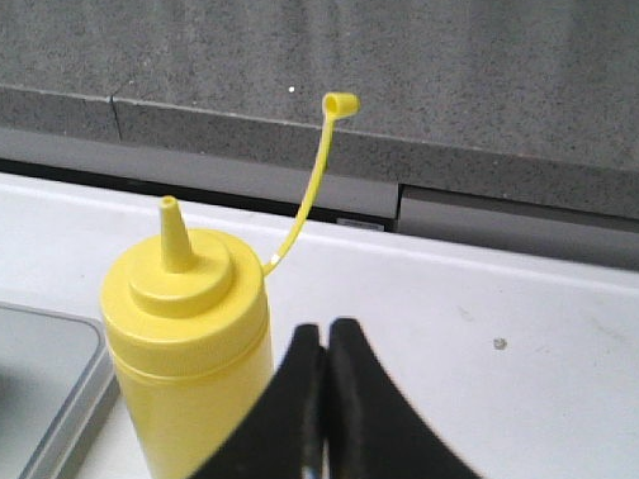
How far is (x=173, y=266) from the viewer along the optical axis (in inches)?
8.85

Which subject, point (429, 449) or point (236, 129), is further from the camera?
point (236, 129)

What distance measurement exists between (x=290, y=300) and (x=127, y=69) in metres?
0.233

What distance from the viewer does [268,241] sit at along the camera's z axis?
49.3 centimetres

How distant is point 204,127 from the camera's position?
464 mm

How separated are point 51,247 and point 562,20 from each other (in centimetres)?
49.6

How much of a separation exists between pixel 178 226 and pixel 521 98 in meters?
0.344

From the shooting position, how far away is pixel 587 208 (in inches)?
16.92

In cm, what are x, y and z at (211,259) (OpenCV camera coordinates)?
(-4.0, 0.7, 23.2)

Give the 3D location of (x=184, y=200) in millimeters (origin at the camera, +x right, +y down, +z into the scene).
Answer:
(-116, -33, 539)

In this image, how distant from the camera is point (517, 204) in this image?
0.479 metres

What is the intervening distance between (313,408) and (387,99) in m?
0.410

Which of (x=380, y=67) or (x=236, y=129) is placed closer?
(x=236, y=129)

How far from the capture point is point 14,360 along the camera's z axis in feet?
1.191

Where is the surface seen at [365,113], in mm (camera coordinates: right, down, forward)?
(34, -93, 455)

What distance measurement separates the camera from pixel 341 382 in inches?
3.60

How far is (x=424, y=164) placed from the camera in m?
0.438

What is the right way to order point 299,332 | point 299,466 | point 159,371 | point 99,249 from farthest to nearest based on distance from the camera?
point 99,249 → point 159,371 → point 299,332 → point 299,466

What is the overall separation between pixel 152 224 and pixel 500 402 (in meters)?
0.293

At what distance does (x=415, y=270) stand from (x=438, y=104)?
0.126m

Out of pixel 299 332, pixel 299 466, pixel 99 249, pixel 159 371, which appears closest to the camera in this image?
pixel 299 466

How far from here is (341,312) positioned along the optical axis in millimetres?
441

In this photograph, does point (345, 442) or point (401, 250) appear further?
point (401, 250)
